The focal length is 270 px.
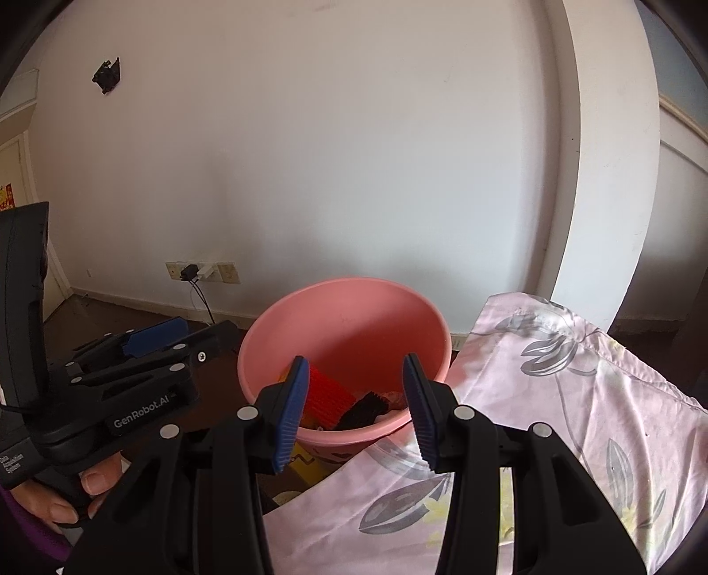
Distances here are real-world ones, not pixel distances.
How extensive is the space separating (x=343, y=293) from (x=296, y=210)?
45.9 centimetres

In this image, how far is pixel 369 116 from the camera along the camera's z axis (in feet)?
1.785

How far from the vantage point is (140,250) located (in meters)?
1.033

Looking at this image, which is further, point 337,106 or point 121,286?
point 121,286

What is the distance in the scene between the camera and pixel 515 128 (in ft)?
1.528

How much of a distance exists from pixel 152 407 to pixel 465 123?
0.685 metres

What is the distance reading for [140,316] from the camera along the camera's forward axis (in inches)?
49.39

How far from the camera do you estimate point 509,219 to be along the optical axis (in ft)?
1.974

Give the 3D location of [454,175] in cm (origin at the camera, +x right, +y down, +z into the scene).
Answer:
(23.7, -27.7, 58.1)

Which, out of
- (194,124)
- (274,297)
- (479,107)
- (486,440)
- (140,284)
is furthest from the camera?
(140,284)

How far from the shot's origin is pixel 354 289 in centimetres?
37.1

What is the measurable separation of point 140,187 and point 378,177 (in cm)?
98.3

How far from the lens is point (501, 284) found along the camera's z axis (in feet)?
2.339

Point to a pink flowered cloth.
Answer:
(575, 420)

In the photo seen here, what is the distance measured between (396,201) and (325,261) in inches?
11.33

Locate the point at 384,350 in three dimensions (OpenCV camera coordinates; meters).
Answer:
(0.043, 0.087, 0.392)

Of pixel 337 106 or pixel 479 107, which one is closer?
pixel 479 107

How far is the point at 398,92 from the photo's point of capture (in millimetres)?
493
